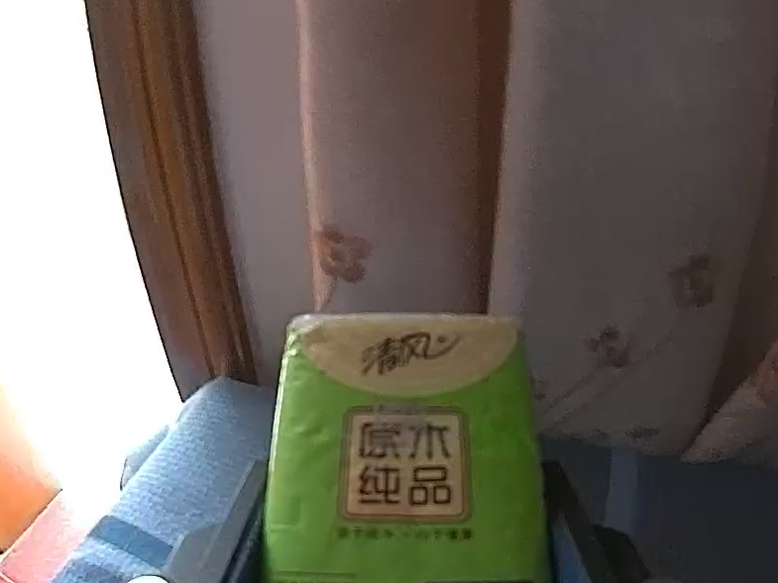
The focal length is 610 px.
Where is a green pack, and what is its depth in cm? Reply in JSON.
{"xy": [407, 525], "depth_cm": 9.2}
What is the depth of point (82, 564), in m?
0.173
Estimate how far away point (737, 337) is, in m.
0.178
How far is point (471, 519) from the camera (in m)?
0.093
